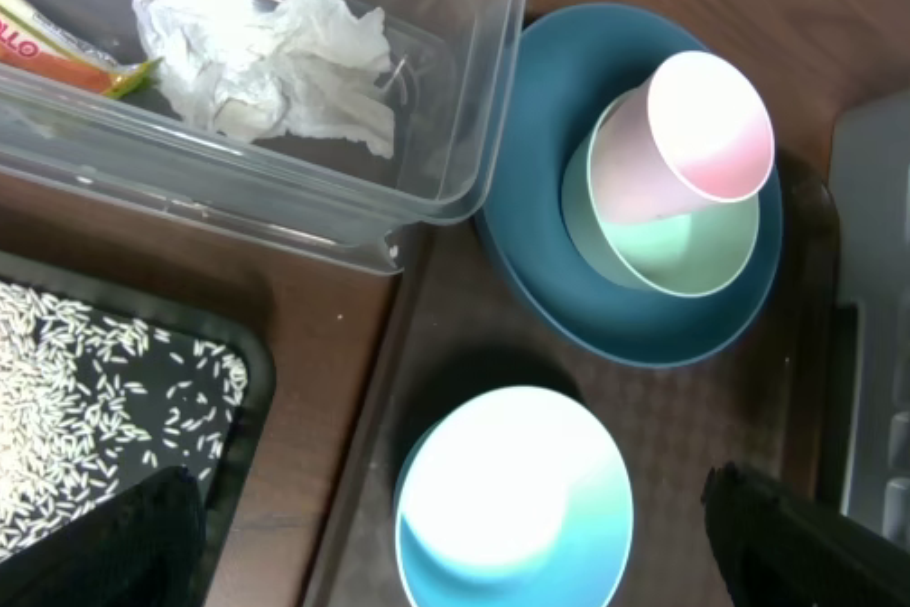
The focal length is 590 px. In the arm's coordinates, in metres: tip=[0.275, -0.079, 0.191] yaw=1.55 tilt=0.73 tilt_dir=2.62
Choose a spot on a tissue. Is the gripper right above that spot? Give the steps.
Tissue: pixel (268, 73)
Where the gripper would land: (281, 422)
Gap right in the image ~ -0.019 m
Gap up in the image ~ 0.157 m
Image right, in the arm's axes = (cos(yaw), sin(yaw)) = (cos(1.55), sin(1.55)) = (0.021, 1.000)
Image up, in the arm's axes = (-sin(yaw), cos(yaw)) = (-1.000, 0.021)
Move = gap right * image right + gap up * image up = -0.019 * (0.021, 1.000) + 0.157 * (-1.000, 0.021) = (-0.157, -0.016) m
Goal = tip + move = (0.275, -0.079) + (-0.157, -0.016) = (0.118, -0.095) m
Distance to move = sqrt((-0.157)**2 + (-0.016)**2) = 0.158 m
Lined up (within 0.02 m)? 0.158 >= 0.02, so no
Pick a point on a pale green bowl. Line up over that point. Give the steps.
Pale green bowl: pixel (681, 257)
Where the gripper would land: (281, 422)
Gap right in the image ~ 0.220 m
Gap up in the image ~ 0.095 m
Image right, in the arm's axes = (cos(yaw), sin(yaw)) = (cos(1.55), sin(1.55)) = (0.021, 1.000)
Image up, in the arm's axes = (-sin(yaw), cos(yaw)) = (-1.000, 0.021)
Move = gap right * image right + gap up * image up = 0.220 * (0.021, 1.000) + 0.095 * (-1.000, 0.021) = (-0.090, 0.222) m
Goal = tip + move = (0.275, -0.079) + (-0.090, 0.222) = (0.185, 0.143) m
Distance to move = sqrt((-0.090)**2 + 0.222**2) = 0.240 m
Lined up to begin with (within 0.02 m)? 0.240 >= 0.02, so no
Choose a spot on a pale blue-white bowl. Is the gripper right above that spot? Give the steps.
Pale blue-white bowl: pixel (511, 504)
Where the gripper would land: (281, 422)
Gap right in the image ~ 0.119 m
Gap up in the image ~ -0.044 m
Image right, in the arm's axes = (cos(yaw), sin(yaw)) = (cos(1.55), sin(1.55)) = (0.021, 1.000)
Image up, in the arm's axes = (-sin(yaw), cos(yaw)) = (-1.000, 0.021)
Move = gap right * image right + gap up * image up = 0.119 * (0.021, 1.000) + (-0.044) * (-1.000, 0.021) = (0.046, 0.118) m
Goal = tip + move = (0.275, -0.079) + (0.046, 0.118) = (0.321, 0.039) m
Distance to move = sqrt(0.046**2 + 0.118**2) = 0.127 m
Lined up (within 0.02 m)? 0.127 >= 0.02, so no
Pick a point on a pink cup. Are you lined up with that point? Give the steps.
Pink cup: pixel (685, 149)
Where the gripper would land: (281, 422)
Gap right in the image ~ 0.188 m
Gap up in the image ~ 0.142 m
Image right, in the arm's axes = (cos(yaw), sin(yaw)) = (cos(1.55), sin(1.55)) = (0.021, 1.000)
Image up, in the arm's axes = (-sin(yaw), cos(yaw)) = (-1.000, 0.021)
Move = gap right * image right + gap up * image up = 0.188 * (0.021, 1.000) + 0.142 * (-1.000, 0.021) = (-0.138, 0.191) m
Goal = tip + move = (0.275, -0.079) + (-0.138, 0.191) = (0.137, 0.112) m
Distance to move = sqrt((-0.138)**2 + 0.191**2) = 0.236 m
Lined up (within 0.02 m)? 0.236 >= 0.02, so no
